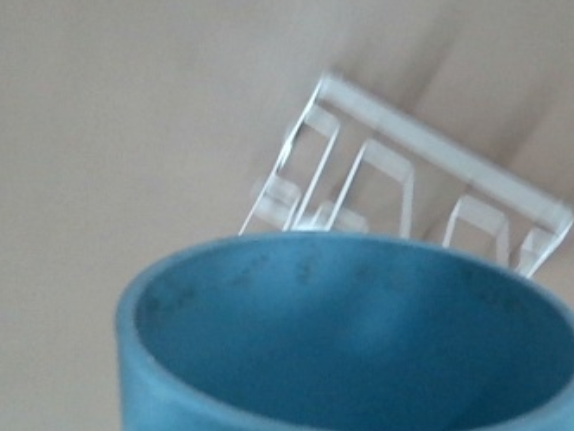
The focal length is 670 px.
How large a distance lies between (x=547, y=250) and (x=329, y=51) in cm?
23.9

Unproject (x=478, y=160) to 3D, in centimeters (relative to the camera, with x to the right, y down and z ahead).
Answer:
(14.8, -4.3, 50.6)

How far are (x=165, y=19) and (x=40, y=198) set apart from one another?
0.24 m

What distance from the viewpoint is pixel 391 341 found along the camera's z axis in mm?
201

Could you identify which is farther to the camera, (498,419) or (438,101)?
(438,101)

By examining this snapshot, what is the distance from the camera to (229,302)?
0.634 ft

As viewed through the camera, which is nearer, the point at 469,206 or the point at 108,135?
the point at 469,206

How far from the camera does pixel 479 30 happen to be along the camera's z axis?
1.487ft

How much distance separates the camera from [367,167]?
54.0 centimetres

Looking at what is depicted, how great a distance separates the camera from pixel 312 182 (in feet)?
1.85

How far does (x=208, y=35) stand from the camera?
20.42 inches

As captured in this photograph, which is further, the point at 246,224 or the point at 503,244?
the point at 246,224

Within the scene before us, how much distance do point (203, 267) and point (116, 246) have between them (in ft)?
1.66

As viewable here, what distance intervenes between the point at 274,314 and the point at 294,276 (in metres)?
0.01

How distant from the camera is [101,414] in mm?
844

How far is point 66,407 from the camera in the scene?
85.5cm

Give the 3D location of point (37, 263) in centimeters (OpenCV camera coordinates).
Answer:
(-24.8, 4.9, 72.0)
